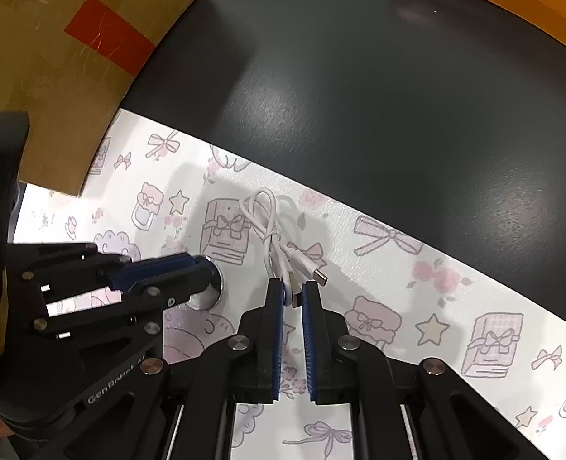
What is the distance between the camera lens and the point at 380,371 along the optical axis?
0.222 ft

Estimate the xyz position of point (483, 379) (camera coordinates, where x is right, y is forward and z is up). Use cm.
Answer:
(12.0, 11.8, -9.3)

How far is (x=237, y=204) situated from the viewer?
182 mm

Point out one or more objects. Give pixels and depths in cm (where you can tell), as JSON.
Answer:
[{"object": "patterned white mat", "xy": [445, 293], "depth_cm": 13.5}, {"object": "coiled white USB cable", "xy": [271, 227]}]

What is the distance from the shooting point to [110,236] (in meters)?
0.22

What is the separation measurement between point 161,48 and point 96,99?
0.09m

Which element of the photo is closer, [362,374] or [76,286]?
[362,374]

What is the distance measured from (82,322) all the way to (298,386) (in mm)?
128

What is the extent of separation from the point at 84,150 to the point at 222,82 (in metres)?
0.17

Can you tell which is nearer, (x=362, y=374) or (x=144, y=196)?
(x=362, y=374)

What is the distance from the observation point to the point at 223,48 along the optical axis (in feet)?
0.68

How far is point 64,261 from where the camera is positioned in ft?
0.41

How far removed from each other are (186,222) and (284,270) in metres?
0.09

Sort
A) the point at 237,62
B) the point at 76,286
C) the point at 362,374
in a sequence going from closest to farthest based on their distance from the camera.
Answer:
the point at 362,374
the point at 76,286
the point at 237,62

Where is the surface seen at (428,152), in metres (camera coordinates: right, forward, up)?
(0.086, 0.146, 0.045)

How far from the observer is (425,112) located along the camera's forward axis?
148 mm

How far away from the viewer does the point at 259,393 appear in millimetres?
69

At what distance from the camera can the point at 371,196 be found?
0.15 meters
